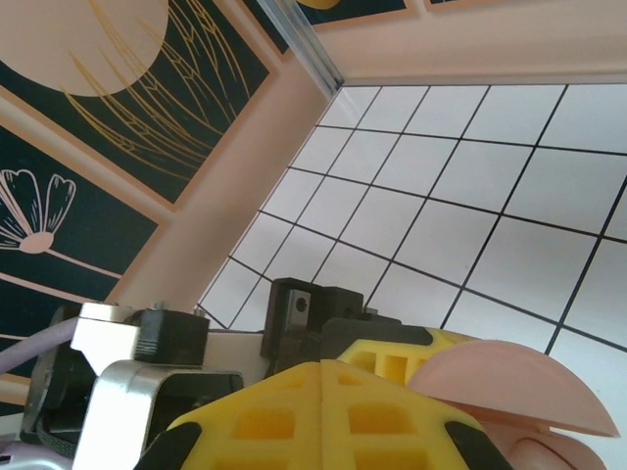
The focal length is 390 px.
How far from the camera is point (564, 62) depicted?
49.8cm

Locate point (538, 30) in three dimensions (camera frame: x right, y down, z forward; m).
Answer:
(0.285, -0.263, 0.484)

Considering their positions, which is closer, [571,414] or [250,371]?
[571,414]

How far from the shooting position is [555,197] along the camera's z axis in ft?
1.392

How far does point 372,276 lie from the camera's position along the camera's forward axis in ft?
1.664

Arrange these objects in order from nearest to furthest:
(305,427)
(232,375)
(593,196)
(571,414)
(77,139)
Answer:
(305,427) < (571,414) < (232,375) < (593,196) < (77,139)

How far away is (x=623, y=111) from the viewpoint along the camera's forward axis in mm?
429

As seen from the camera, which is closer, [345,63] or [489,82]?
[489,82]

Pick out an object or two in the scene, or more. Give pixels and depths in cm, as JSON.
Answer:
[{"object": "pink lid", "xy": [509, 387], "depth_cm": 9.1}]

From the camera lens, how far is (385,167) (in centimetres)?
59.2

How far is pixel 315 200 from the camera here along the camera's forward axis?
2.113ft

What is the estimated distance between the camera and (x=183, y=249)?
2.317ft

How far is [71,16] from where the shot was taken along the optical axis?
20.32 inches

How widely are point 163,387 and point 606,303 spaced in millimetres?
399

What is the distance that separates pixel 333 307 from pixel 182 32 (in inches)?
23.97

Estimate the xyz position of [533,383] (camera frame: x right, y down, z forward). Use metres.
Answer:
(0.052, 0.034, 0.091)

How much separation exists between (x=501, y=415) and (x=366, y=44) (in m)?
0.706

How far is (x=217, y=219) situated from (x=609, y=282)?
0.597 m
